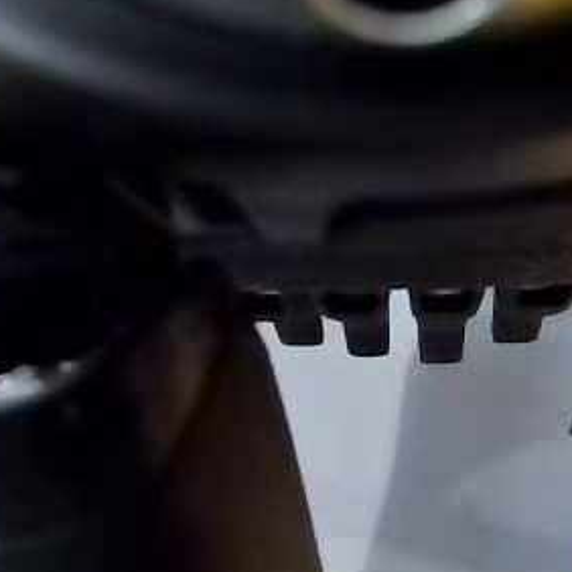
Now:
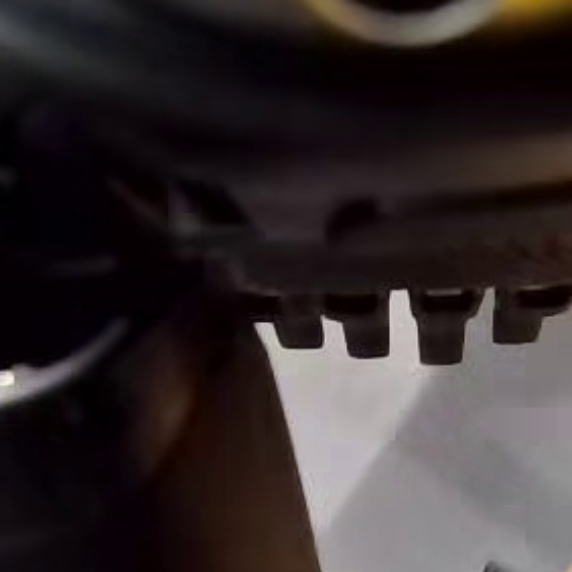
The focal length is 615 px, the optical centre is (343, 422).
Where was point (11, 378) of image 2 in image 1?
on the gripper
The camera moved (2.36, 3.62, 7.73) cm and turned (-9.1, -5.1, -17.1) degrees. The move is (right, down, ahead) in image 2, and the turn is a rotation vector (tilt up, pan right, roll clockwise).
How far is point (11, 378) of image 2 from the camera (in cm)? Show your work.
Match in image 1: it moves with the camera, so can't triangulate
Depth by eye ~ 5.2 cm
